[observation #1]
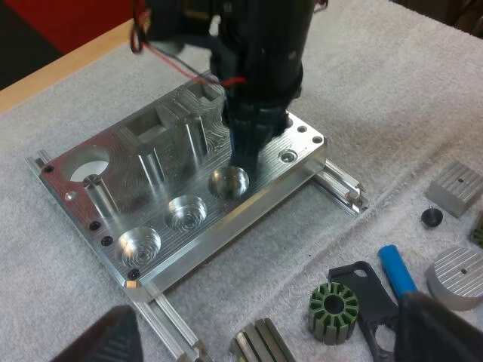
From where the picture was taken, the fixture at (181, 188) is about 432 mm away.
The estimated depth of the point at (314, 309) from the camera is 375 mm.
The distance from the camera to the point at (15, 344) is 405 mm.
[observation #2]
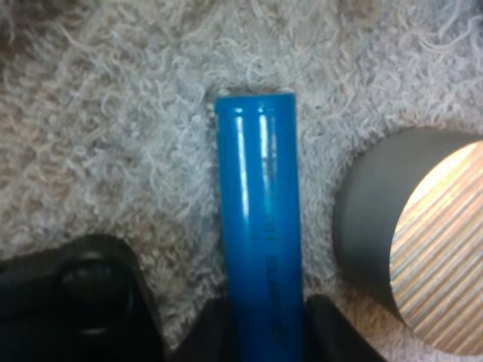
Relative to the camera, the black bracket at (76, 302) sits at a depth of 72 mm.
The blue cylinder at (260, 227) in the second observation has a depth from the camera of 81 mm.
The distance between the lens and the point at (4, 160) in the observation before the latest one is 544 mm.
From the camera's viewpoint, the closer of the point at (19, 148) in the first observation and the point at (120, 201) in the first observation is the point at (120, 201) in the first observation.
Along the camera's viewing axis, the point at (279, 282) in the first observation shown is 422 mm out.
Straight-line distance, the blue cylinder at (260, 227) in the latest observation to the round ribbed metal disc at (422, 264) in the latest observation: 35 mm.
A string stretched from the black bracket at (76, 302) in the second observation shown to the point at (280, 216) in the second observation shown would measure 36 mm.
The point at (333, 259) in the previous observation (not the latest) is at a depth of 432 mm.
